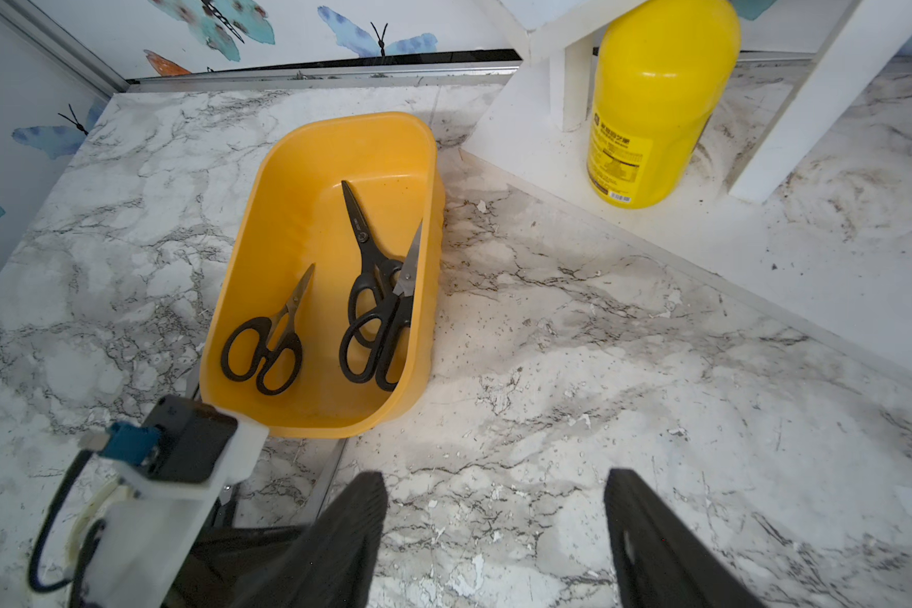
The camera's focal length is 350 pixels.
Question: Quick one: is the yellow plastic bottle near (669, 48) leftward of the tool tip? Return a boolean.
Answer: False

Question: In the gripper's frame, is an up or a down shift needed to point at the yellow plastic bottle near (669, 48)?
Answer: Up

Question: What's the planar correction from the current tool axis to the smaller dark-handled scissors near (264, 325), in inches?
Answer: Left by 7.1 in / down by 2.2 in

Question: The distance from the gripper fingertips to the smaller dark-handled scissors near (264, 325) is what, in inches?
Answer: 10.1 in

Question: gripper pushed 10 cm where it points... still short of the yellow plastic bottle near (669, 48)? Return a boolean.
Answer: True

